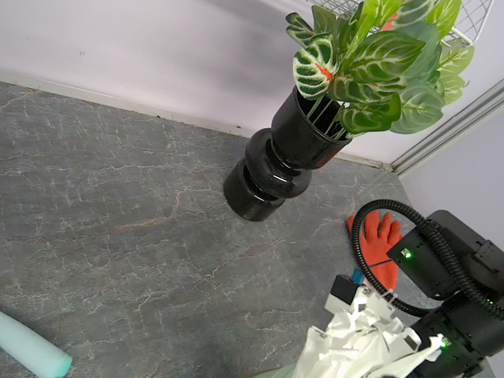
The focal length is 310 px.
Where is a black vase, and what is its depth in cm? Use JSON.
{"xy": [288, 149], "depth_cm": 36.7}
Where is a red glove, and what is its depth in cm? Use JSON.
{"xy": [379, 237], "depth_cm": 60.7}
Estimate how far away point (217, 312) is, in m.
0.39
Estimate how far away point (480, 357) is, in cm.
27.8
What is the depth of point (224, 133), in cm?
55.2
